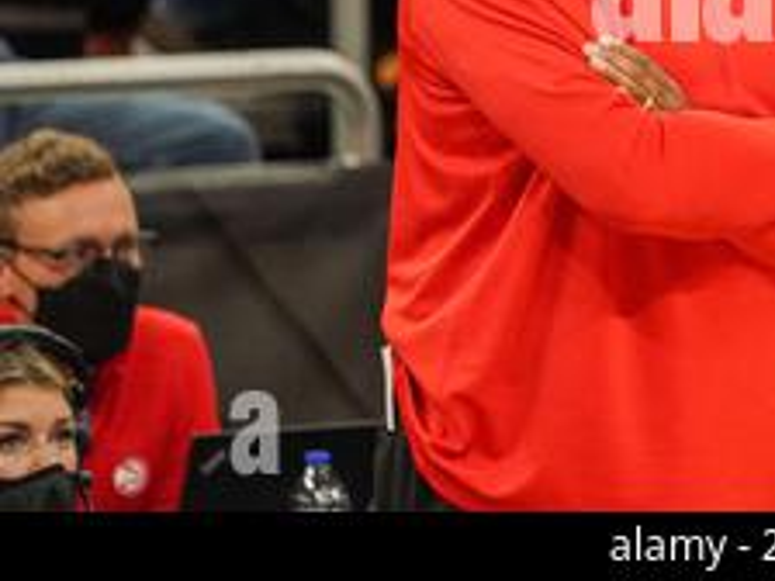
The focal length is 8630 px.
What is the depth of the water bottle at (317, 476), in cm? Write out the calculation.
Edge pixels: (321, 449), (321, 511)
Physical span: about 7.6 cm
Span in the image = 511 - 449 = 62 px
Distance from the camera = focal length * physical span / span in the image = 8630 * 7.6 / 62 = 1057.9 cm
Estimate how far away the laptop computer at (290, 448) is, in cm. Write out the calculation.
Edge pixels: (188, 471), (375, 467)
Physical span: about 23.2 cm
Span in the image = sqrt((375 - 188)^2 + (471 - 467)^2) = 187 px
Distance from the camera = focal length * physical span / span in the image = 8630 * 23.2 / 187 = 1070.7 cm
